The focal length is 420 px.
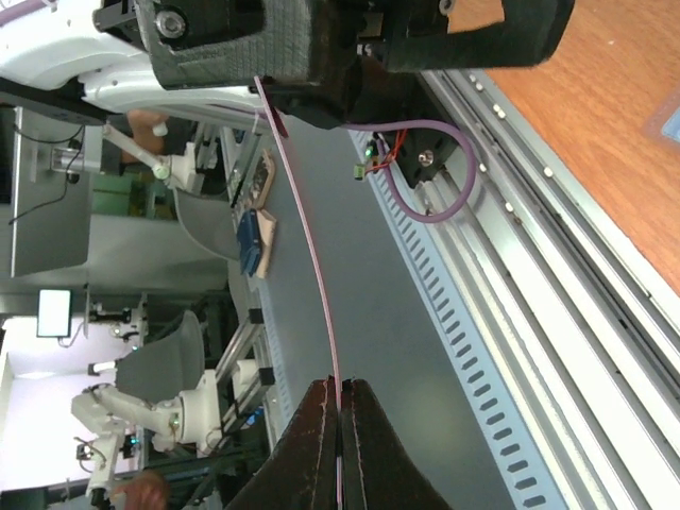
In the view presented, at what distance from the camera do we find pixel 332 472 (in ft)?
0.208

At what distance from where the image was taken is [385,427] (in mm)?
69

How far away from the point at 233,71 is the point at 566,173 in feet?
0.833

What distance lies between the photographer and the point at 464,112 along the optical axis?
1.187 feet

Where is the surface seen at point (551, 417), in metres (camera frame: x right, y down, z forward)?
(0.141, 0.108, 0.271)

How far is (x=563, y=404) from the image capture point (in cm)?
26.6

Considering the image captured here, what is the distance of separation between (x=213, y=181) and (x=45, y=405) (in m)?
2.898

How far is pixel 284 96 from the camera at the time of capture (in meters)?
0.348

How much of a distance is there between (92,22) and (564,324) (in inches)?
14.28

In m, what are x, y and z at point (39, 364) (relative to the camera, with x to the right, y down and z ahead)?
(-2.332, 0.887, 3.243)

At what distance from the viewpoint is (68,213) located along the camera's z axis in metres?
0.828

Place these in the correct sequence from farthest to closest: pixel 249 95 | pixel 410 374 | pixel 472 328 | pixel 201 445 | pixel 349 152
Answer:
pixel 201 445
pixel 349 152
pixel 410 374
pixel 249 95
pixel 472 328

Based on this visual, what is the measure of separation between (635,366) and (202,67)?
0.262 meters

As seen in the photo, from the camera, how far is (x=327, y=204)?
0.565m

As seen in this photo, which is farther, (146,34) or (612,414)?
(612,414)

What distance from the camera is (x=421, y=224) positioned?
39.2 cm

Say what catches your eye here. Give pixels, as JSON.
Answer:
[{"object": "card", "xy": [310, 243]}]

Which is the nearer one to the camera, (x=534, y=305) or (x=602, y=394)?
(x=602, y=394)
